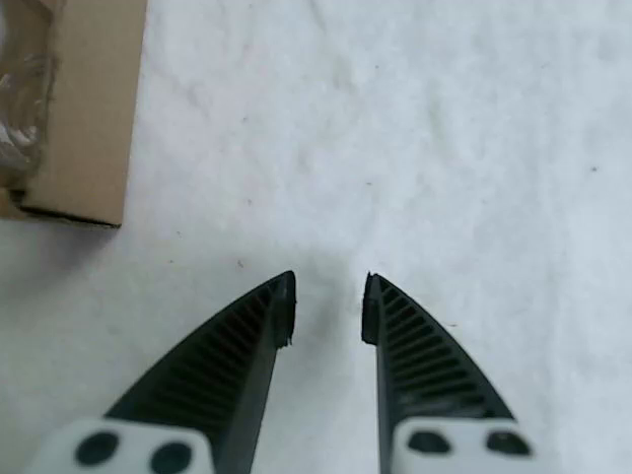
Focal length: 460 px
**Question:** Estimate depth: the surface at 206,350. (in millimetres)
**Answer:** 102mm.

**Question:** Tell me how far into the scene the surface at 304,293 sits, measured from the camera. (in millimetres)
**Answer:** Maybe 188mm.

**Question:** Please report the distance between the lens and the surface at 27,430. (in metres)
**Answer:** The camera is 0.177m from the surface at 27,430.

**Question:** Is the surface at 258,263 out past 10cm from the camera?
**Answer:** yes

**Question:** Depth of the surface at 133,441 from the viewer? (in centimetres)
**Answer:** Maybe 7.3cm.

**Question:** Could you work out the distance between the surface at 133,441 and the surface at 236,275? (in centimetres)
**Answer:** Close to 11.5cm.

